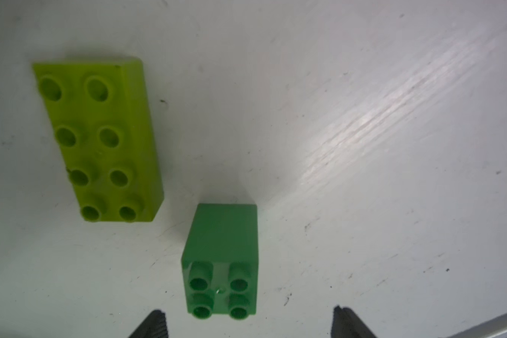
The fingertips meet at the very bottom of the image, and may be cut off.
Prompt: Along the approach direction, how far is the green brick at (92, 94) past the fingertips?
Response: About 30 millimeters.

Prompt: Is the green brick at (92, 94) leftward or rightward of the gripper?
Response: Left.

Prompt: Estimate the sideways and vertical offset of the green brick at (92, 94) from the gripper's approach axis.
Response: Left by 56 millimeters and up by 72 millimeters.

